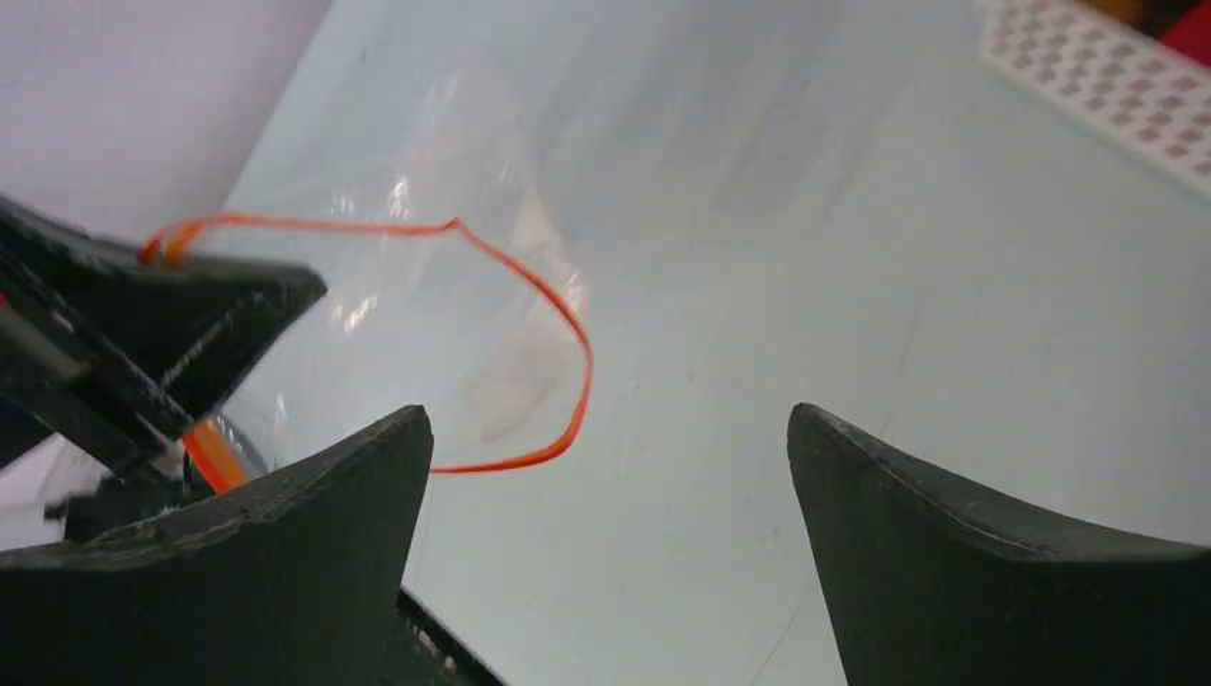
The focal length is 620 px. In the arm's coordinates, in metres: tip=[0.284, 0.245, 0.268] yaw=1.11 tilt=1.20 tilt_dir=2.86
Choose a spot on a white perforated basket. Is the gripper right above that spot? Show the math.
White perforated basket: pixel (1120, 82)
Going straight down, the gripper lands at: (784, 478)
Gap right in the picture: about 0.196 m
Gap up in the picture: about 0.200 m
Picture right, in the arm's axes = (cos(yaw), sin(yaw)) = (cos(1.11), sin(1.11)) = (0.445, 0.896)
Picture up, in the arm's axes = (-sin(yaw), cos(yaw)) = (-0.896, 0.445)
Move = gap right * picture right + gap up * picture up = 0.196 * (0.445, 0.896) + 0.200 * (-0.896, 0.445) = (-0.092, 0.265) m
New position = tip + move = (0.284, 0.245) + (-0.092, 0.265) = (0.192, 0.510) m
Distance to move = sqrt((-0.092)^2 + 0.265^2) = 0.281 m
Lined up (within 0.02 m)? 0.281 >= 0.02, so no
